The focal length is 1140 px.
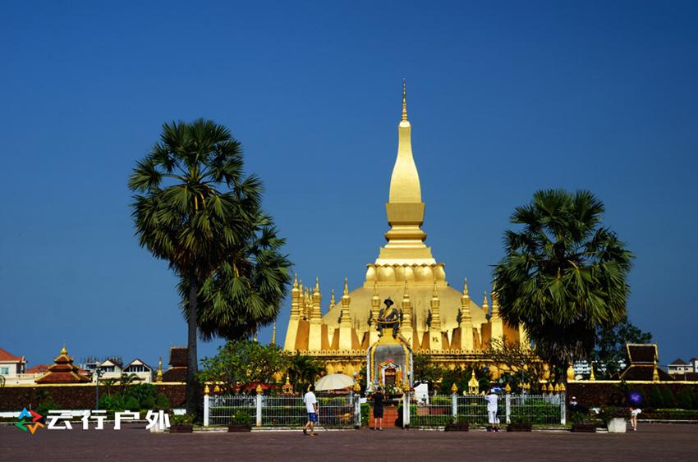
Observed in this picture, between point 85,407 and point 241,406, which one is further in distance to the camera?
point 85,407

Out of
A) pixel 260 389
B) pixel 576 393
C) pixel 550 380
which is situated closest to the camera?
pixel 260 389

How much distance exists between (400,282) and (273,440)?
148ft

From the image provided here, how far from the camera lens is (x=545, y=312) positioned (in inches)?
1480

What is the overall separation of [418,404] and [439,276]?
35.7m

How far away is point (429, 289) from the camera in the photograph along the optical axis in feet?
243

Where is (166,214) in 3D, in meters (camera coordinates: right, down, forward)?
(-6.09, -0.55, 38.09)

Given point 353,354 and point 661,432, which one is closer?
point 661,432

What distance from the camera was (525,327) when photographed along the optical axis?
129 ft

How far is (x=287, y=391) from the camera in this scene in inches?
1657

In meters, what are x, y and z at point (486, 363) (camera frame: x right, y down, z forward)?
(7.72, 7.47, 64.19)

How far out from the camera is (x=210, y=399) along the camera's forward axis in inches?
1433

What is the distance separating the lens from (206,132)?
3938 cm

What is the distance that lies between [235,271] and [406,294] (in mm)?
26218

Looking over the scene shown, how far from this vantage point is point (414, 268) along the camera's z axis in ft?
247

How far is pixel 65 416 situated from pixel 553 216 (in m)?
18.3

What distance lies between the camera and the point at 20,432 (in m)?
36.8

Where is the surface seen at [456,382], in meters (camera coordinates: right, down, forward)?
(5.48, 7.71, 58.06)

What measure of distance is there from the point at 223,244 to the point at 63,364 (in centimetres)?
3320

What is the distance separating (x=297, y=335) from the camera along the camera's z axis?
68750 millimetres

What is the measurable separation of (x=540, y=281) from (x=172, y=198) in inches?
496

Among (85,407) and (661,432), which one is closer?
(661,432)

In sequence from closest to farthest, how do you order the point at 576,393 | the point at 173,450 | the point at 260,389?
the point at 173,450 < the point at 260,389 < the point at 576,393
